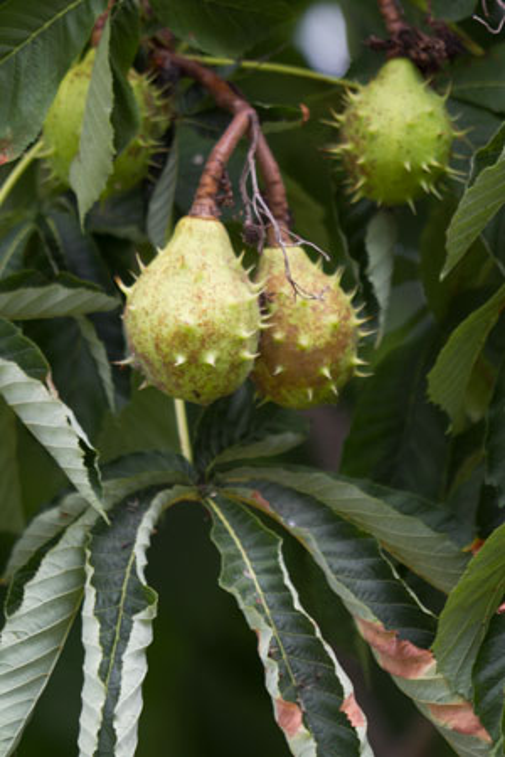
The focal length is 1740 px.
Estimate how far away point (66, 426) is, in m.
0.52
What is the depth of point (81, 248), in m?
0.65
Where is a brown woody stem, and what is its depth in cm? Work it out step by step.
Pixel: (229, 140)
Edges: (165, 49), (283, 229)
Span in pixels = √((283 − 165)² + (229 − 49)²) = 215 px
Physical span ≈ 7.3 cm
Distance = focal length × physical span / span in pixels = 1740 × 7.3 / 215 = 59.1 cm
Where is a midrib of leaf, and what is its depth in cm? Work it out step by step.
Pixel: (256, 584)
Edges: (209, 497), (295, 685)
Span in pixels = √((295 − 209)² + (685 − 497)²) = 207 px
Physical span ≈ 6.7 cm
Distance = focal length × physical span / span in pixels = 1740 × 6.7 / 207 = 56.3 cm
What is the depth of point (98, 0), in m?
0.58
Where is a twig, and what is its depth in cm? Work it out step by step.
Pixel: (217, 167)
Edges: (197, 216), (243, 110)
Span in pixels = √((243 − 197)² + (216 − 110)²) = 116 px
Physical span ≈ 3.8 cm
Distance = focal length × physical span / span in pixels = 1740 × 3.8 / 116 = 57.0 cm
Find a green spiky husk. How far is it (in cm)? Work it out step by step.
Pixel: (194, 315)
Edges: (192, 401), (196, 219)
Span in pixels = √((196 − 192)² + (401 − 219)²) = 182 px
Physical span ≈ 5.6 cm
Distance = focal length × physical span / span in pixels = 1740 × 5.6 / 182 = 53.5 cm
